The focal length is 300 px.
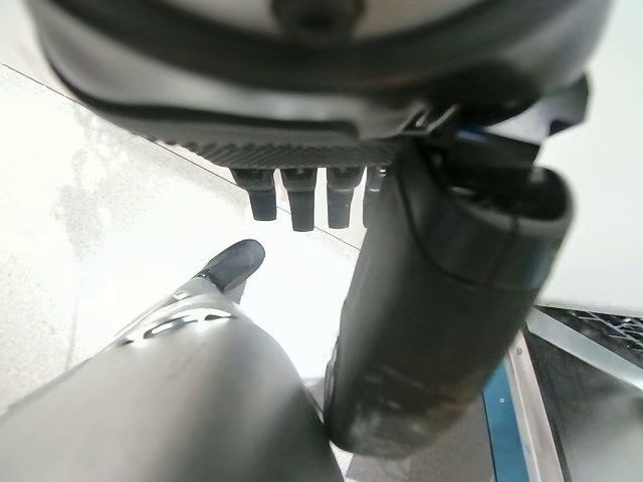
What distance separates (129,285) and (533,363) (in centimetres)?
69.6

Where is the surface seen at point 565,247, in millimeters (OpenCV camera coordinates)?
(219, -7, 293)

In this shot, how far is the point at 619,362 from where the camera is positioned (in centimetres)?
67.3

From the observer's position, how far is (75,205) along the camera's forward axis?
0.54m

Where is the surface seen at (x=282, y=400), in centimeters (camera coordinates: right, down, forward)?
(-2.0, 5.5, 11.6)

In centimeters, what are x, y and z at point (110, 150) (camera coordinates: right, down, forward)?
(-41.6, -19.2, 56.3)

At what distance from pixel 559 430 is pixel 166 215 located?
2.342 ft

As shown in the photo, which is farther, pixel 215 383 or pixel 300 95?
pixel 215 383

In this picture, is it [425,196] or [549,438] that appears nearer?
[425,196]

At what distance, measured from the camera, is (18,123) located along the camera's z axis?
52.2 cm

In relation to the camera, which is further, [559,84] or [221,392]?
[221,392]

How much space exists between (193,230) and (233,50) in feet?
2.03

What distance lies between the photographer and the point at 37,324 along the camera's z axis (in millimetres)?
515

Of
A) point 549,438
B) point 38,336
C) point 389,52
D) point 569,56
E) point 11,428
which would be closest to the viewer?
point 389,52

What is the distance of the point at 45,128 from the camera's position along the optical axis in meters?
0.54

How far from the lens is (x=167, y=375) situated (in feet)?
0.38

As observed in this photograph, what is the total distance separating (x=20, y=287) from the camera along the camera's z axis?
50.9 centimetres

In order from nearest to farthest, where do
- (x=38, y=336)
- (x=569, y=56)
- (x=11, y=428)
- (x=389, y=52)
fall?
(x=389, y=52) → (x=569, y=56) → (x=11, y=428) → (x=38, y=336)

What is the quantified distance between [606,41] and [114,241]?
2.215ft

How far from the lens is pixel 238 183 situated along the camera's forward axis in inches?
4.47

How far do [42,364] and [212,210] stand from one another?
383 mm

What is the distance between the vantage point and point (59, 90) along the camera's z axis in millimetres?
541

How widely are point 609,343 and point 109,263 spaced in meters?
1.02
